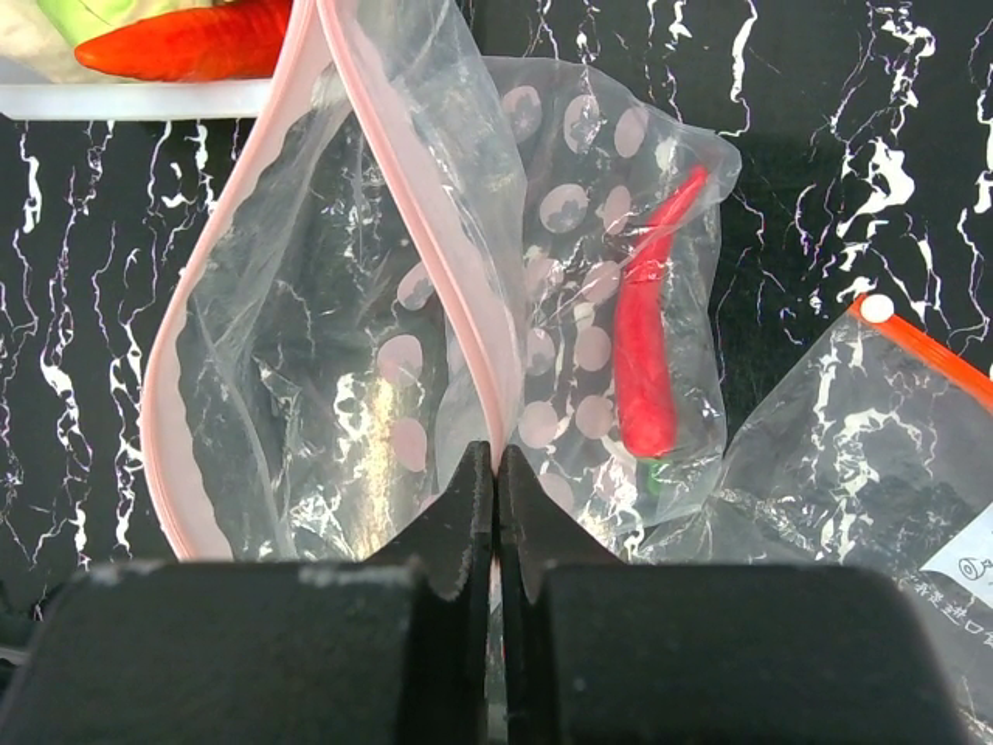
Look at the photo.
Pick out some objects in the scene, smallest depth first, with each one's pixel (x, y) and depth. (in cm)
red chili pepper: [241, 39]; 28.4 cm
white tray: [24, 95]; 30.1 cm
clear orange zipper bag: [874, 452]; 35.0 cm

